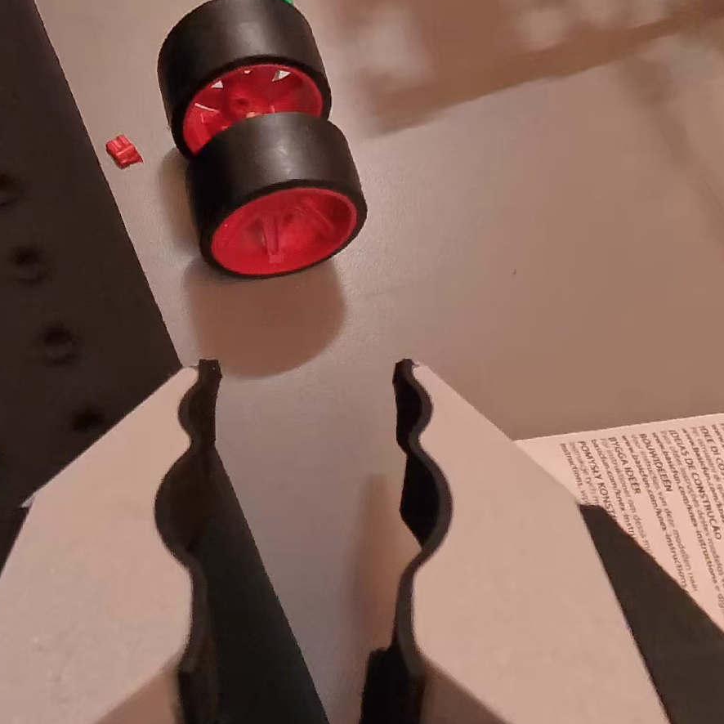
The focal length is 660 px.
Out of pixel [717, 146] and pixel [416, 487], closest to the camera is pixel [416, 487].
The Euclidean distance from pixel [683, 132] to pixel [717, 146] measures 1.2 cm.
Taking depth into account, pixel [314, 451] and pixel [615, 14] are 19.2 cm apart.
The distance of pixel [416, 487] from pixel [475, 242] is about 11.7 cm.
